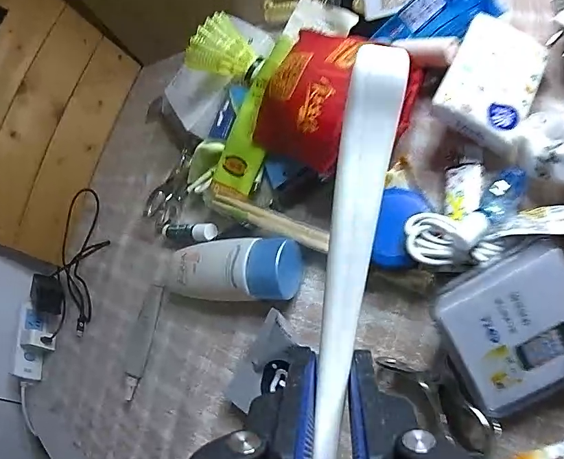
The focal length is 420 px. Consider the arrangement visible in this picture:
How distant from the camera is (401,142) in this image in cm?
27.8

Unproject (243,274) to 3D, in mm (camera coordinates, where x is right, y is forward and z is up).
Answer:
(-27, 292, -31)

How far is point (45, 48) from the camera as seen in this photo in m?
0.567

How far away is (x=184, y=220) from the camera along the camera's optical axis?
0.407 metres

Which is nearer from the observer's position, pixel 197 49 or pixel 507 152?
pixel 507 152

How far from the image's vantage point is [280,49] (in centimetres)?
32.5

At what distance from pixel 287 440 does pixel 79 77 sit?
2.279 feet

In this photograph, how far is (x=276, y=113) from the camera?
29.6 cm

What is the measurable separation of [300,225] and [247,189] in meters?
0.068

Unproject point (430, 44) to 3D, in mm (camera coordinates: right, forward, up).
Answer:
(94, 247, 123)

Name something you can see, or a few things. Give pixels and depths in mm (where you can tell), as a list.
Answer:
- grey tin [519, 325]: 159 mm
- red pouch [310, 102]: 268 mm
- white plastic band [355, 218]
- lotion bottle [238, 270]: 295 mm

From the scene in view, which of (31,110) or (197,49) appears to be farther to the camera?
(31,110)

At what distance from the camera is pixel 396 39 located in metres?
0.297

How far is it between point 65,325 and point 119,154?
25.6 cm

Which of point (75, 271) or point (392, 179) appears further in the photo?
point (75, 271)

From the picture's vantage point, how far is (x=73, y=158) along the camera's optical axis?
61.9 cm

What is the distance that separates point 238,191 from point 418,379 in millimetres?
209

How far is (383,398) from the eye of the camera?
0.091 metres
